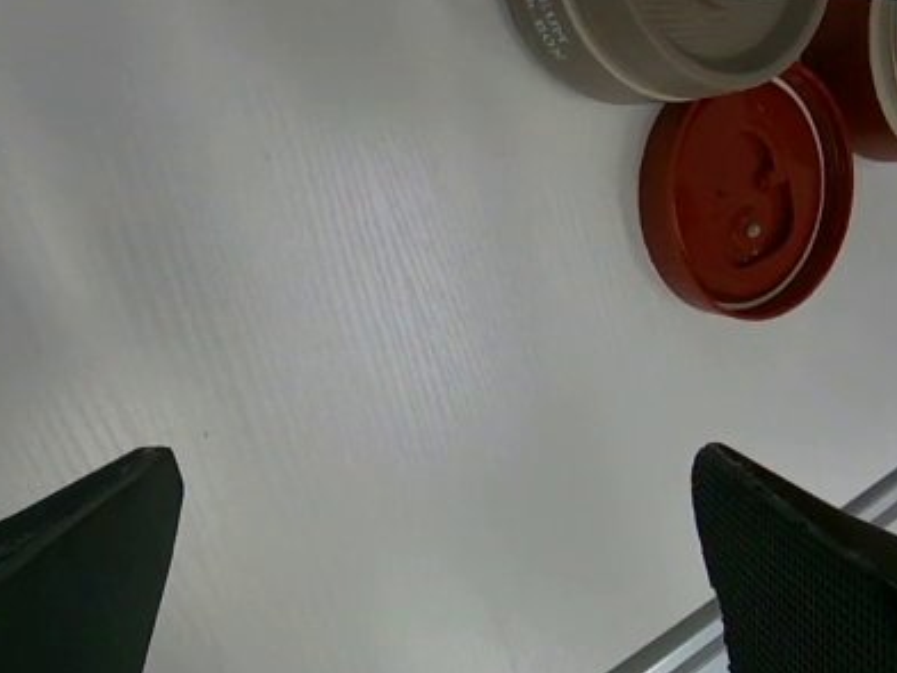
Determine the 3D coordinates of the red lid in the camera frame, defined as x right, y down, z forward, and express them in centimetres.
(14.9, -7.9, 40.7)

